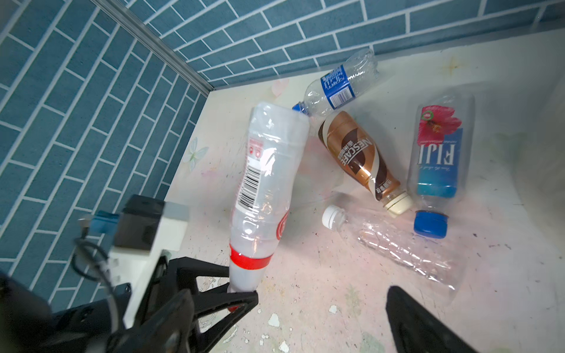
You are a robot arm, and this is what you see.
[request] From where this photo was taken, how far away is the white bottle seen at <265, 183>, in cm? Number only.
[reply] 17.3
[request] From where this photo was taken, how far away is the point at <72, 102>, in cm? Number only.
[reply] 47.1
[request] From where this photo was taken, how far away is the brown bottle seen at <360, 159>, in cm? Number only.
[reply] 27.0
[request] From where this photo was taken, how far away is the point at <393, 68>, in cm? Number only.
[reply] 34.9
[request] From where this photo was taken, how far away is the point at <283, 284>, in cm? Number only.
[reply] 32.7
[request] From where this photo was taken, how far away is the table seen at <305, 275>, in cm? Number only.
[reply] 31.3
